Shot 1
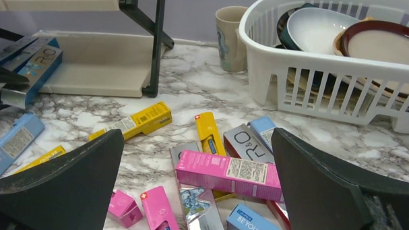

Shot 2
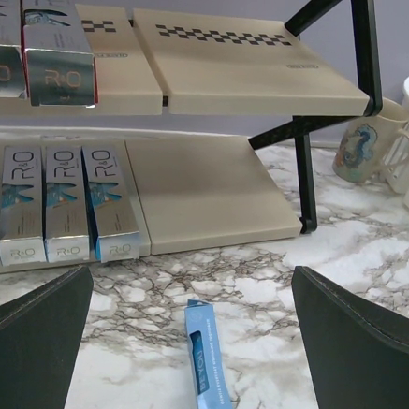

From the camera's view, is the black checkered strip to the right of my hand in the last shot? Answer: yep
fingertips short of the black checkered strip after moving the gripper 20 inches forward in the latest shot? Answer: nope
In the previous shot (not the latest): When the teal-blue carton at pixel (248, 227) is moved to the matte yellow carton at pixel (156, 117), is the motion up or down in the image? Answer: up
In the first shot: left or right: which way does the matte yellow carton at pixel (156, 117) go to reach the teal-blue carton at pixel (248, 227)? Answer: right
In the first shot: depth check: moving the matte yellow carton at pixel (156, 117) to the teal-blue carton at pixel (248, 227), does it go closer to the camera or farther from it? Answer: closer
